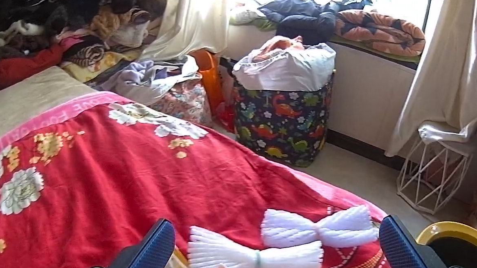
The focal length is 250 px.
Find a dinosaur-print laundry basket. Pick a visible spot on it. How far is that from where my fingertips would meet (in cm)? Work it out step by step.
Where the fingertips would meet: pixel (273, 218), depth ≈ 13.1 cm
Dinosaur-print laundry basket: pixel (282, 126), depth ≈ 122.8 cm
Forward = object depth − fingertip depth = 122.8 − 13.1 = 109.7 cm
Right of the fingertips ≈ 4.2 cm
Down from the fingertips ≈ -16.5 cm
Straight-line distance = √(forward² + right² + down²) = √(109.7² + 4.2² + (-16.5)²) = 111.0 cm
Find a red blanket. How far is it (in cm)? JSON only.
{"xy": [82, 186], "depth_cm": 29.4}
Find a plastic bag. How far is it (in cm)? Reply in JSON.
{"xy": [300, 70], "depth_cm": 108.4}
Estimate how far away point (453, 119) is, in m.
1.069
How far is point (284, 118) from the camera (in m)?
1.196
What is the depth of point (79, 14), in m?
0.969
